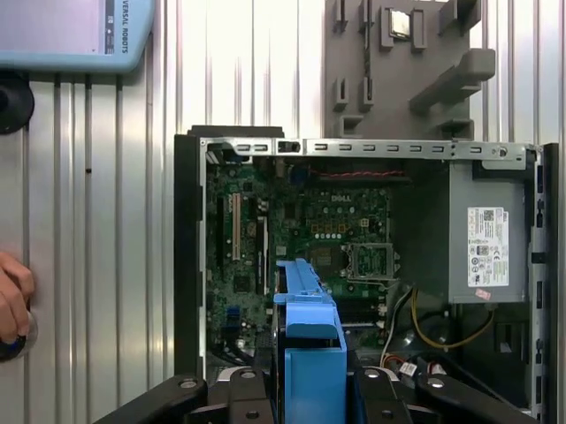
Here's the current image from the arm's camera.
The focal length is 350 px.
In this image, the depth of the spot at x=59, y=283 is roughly 46.1 cm.
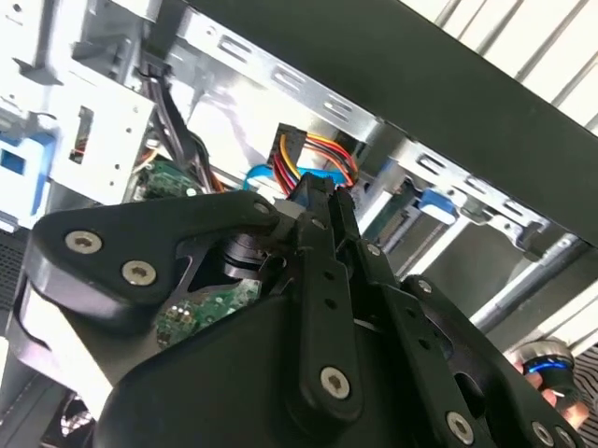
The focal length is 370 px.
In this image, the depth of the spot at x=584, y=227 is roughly 16.1 cm.
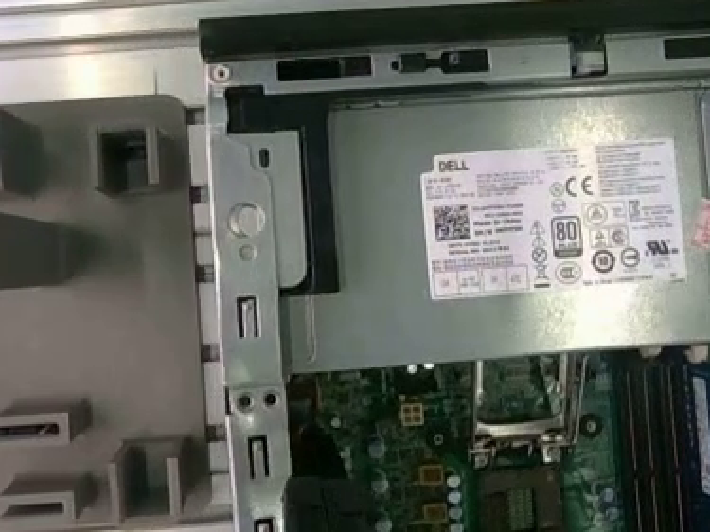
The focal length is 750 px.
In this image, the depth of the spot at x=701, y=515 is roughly 37.1 cm.
